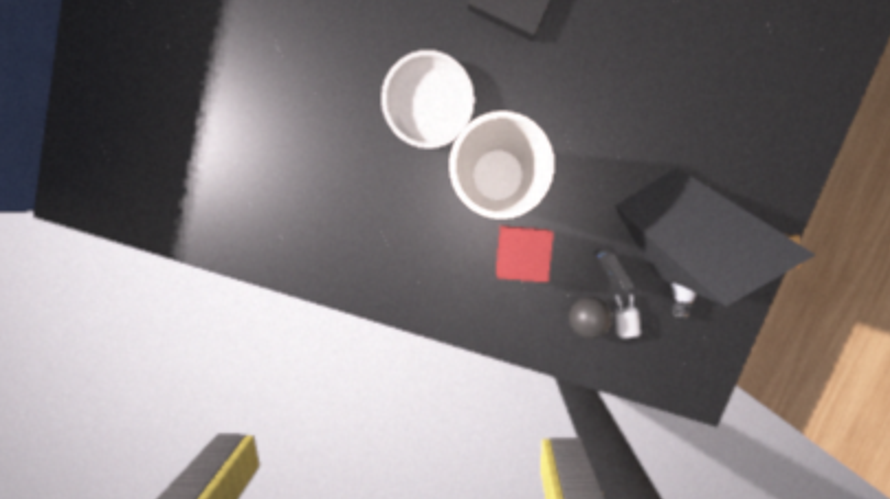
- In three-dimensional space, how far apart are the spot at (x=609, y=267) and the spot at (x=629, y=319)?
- about 6.9 centimeters
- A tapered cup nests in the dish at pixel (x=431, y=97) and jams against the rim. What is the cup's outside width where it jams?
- about 8.1 centimeters
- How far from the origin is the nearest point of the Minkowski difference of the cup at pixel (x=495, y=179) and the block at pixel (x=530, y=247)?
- about 1.8 centimeters
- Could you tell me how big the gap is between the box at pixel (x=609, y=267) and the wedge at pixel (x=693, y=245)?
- about 3.3 centimeters
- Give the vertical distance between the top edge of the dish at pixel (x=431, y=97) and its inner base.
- about 2.0 centimeters
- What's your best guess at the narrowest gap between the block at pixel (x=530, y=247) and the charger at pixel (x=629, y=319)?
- about 8.1 centimeters
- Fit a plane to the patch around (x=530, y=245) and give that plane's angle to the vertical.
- about 90°
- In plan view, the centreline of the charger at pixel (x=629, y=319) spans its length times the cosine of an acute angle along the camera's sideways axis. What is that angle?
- about 81°
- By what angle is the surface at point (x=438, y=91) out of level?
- about 0°
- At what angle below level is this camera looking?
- about 82°
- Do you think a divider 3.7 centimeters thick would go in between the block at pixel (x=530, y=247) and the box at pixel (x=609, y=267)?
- yes
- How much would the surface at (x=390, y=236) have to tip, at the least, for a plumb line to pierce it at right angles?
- about 0°
